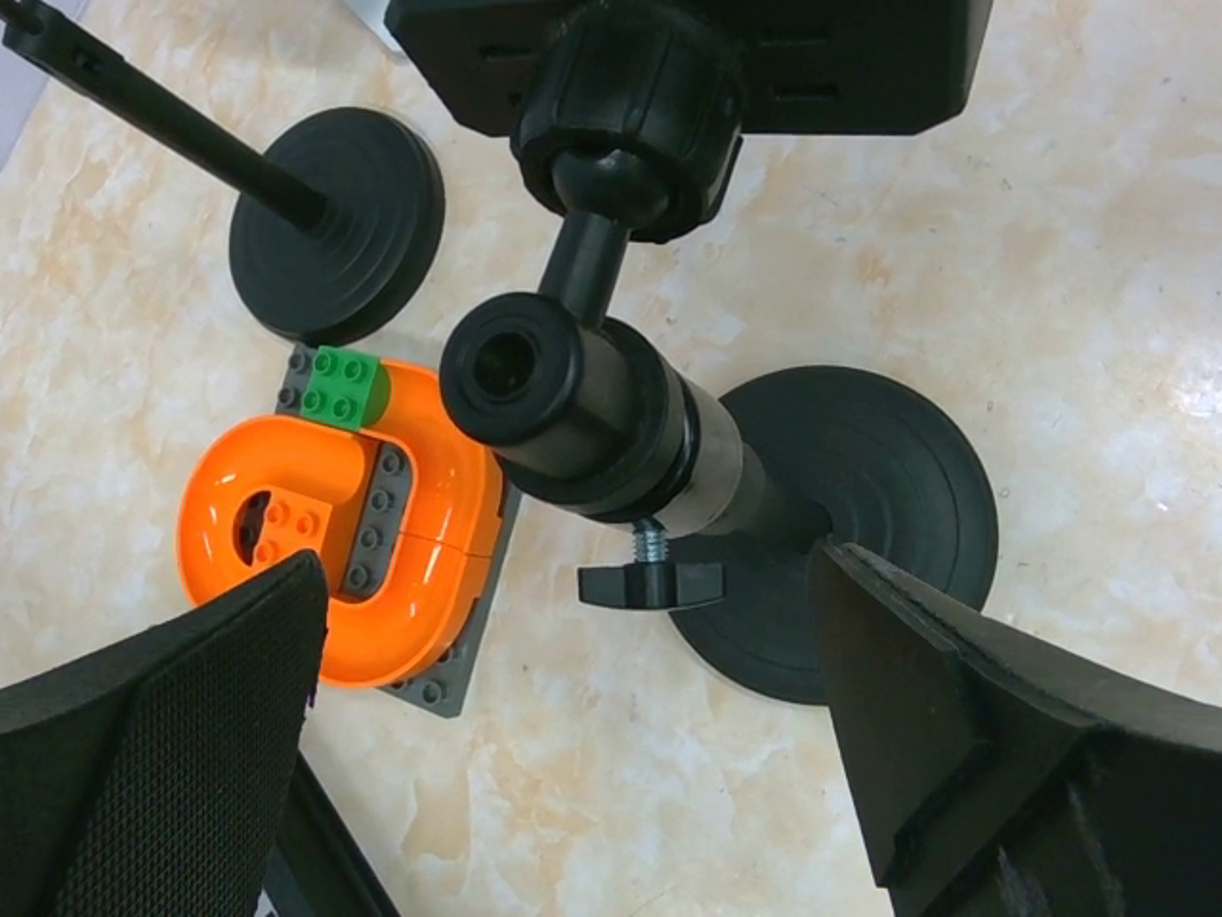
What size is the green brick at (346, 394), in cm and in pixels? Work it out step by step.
True size ≈ 3.1 cm
Edge pixels: (338, 427), (356, 353)
Size in pixels = √((356 - 338)² + (427 - 353)²) = 76 px
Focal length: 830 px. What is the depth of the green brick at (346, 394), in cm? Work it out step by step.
Depth = focal length × true size / size in pixels = 830 × 3.1 / 76 = 33.9 cm
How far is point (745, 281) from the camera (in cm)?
30.7
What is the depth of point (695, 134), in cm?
9.2
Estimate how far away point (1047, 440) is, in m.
0.26
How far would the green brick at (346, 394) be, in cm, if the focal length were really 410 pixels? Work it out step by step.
Depth = focal length × true size / size in pixels = 410 × 3.1 / 76 = 16.7 cm
